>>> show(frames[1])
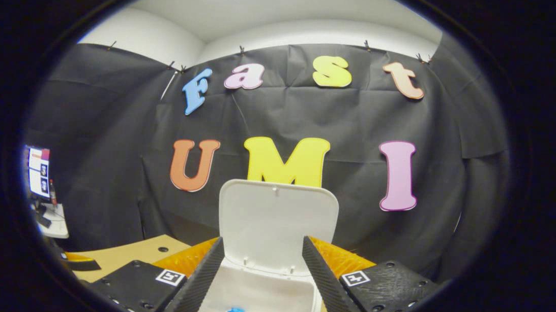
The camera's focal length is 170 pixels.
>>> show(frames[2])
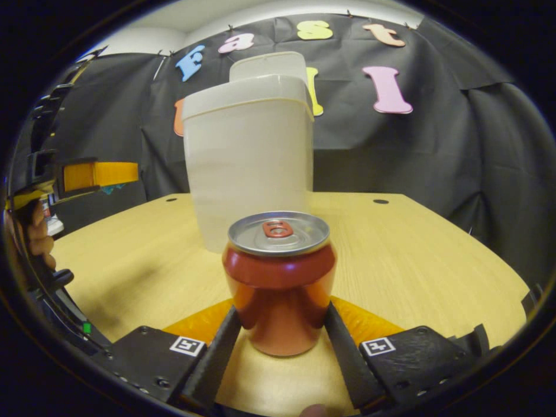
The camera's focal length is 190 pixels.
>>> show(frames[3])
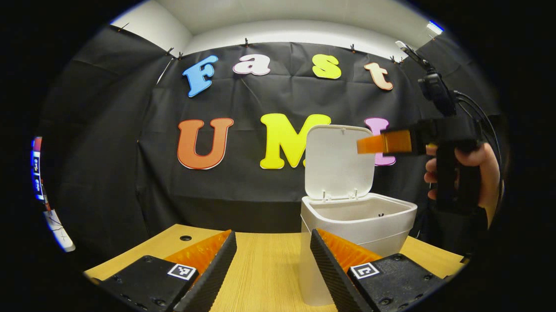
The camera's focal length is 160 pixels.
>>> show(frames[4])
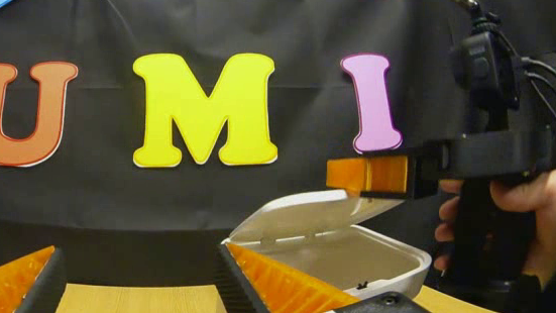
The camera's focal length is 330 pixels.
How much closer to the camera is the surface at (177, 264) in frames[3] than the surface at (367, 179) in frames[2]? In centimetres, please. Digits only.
64.9

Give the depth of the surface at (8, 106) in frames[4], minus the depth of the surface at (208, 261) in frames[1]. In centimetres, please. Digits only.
42.6

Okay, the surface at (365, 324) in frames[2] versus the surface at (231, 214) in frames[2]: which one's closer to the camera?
surface at (365, 324) in frames[2]

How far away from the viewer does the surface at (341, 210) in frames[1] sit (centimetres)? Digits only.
54.0

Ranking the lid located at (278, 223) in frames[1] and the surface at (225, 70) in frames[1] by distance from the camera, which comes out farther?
surface at (225, 70) in frames[1]

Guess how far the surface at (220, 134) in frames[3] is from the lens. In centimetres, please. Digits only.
70.5

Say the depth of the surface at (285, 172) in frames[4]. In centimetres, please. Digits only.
76.8

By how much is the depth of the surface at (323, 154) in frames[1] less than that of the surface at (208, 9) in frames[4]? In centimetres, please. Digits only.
9.7

